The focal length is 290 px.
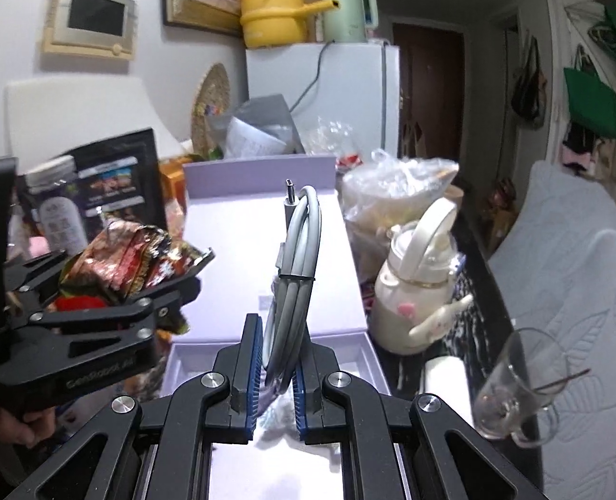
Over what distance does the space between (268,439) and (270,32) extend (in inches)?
39.72

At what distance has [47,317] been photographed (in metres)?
0.101

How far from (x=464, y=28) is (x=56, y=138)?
4000mm

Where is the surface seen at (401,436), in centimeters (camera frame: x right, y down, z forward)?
(2.5, 4.8, 6.2)

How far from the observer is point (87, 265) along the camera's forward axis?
144mm

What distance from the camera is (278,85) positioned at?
858 millimetres

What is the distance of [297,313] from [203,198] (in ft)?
1.243

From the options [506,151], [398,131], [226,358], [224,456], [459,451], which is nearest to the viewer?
[459,451]

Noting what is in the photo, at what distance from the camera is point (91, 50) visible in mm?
336

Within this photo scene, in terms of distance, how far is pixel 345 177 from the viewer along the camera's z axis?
1.417 ft

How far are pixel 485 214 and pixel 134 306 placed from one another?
253.0cm

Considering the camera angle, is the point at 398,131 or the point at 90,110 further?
the point at 398,131

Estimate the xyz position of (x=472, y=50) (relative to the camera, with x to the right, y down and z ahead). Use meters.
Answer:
(2.041, -2.304, 2.483)

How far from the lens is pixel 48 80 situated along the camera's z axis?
11.29 inches

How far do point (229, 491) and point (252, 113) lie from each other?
580 mm

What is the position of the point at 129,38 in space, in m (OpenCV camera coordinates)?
(-0.360, -0.449, 0.413)

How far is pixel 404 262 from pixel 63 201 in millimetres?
353

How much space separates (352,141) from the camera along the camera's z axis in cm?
67.8

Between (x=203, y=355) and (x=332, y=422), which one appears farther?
(x=203, y=355)

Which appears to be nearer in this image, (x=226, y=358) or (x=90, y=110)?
(x=226, y=358)

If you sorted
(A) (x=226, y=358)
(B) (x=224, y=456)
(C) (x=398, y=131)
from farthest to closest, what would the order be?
(C) (x=398, y=131)
(B) (x=224, y=456)
(A) (x=226, y=358)

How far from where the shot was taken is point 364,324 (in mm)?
325

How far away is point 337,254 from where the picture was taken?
37.4cm
